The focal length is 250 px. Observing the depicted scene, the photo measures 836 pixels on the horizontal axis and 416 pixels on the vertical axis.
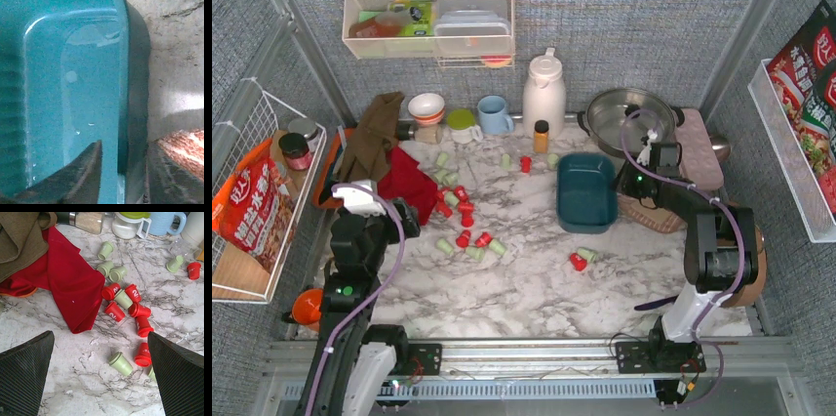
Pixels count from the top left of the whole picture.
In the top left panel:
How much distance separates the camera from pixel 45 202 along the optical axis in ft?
0.20

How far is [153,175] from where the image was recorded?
0.11 m

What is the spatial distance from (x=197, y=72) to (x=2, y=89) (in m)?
0.18

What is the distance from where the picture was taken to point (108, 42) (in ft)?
0.70

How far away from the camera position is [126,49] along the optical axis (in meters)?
0.13

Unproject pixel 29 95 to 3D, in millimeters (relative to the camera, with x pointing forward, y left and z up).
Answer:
(263, 73, 6)

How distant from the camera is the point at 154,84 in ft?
0.64

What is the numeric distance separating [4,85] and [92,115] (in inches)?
3.55

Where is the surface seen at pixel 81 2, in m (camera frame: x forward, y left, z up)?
(0.209, 0.016, 0.080)

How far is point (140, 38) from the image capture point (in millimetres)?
157

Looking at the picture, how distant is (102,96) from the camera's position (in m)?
0.22

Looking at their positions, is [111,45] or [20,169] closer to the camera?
[111,45]

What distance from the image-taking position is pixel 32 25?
0.25m

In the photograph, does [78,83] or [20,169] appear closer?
[78,83]

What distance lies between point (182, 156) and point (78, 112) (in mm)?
109

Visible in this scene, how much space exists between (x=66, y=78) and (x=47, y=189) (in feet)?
0.55

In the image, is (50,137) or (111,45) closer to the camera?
(111,45)
